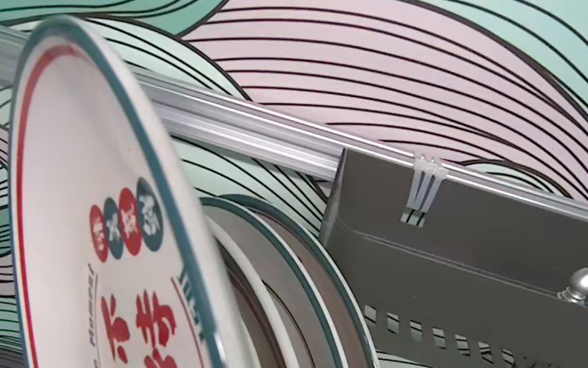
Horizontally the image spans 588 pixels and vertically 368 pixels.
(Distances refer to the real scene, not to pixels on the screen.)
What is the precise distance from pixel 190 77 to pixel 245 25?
5.7cm

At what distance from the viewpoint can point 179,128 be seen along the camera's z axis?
1.212 feet

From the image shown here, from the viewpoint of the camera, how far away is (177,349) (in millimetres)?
133

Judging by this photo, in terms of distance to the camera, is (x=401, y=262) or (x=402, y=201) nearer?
(x=401, y=262)

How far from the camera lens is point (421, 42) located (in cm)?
36.2

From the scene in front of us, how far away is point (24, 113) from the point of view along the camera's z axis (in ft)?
0.580

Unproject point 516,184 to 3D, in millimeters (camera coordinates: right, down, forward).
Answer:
(158, 3, 370)

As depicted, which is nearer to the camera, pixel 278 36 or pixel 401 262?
pixel 401 262

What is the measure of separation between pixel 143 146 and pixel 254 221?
139 mm

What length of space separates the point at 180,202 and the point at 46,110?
0.369ft

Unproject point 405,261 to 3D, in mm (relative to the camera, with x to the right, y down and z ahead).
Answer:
(55, 37, 248)

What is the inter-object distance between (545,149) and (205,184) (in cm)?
25.8

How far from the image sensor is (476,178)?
36.2cm

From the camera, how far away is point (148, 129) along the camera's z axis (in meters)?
0.090

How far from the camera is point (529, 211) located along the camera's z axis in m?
0.351

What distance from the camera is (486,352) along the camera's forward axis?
0.838ft

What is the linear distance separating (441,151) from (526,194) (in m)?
0.065

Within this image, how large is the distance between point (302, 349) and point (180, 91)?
0.232m

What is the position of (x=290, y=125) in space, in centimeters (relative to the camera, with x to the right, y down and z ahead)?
(-0.3, -3.7, 37.1)

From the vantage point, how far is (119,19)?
385 mm
